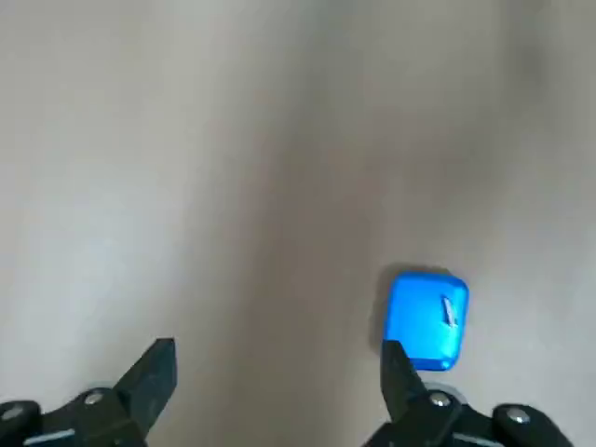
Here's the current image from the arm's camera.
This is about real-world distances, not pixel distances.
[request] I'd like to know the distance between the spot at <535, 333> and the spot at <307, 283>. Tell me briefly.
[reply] I'd say 27.2 centimetres.
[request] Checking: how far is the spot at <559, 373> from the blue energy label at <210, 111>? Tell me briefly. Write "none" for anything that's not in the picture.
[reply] none
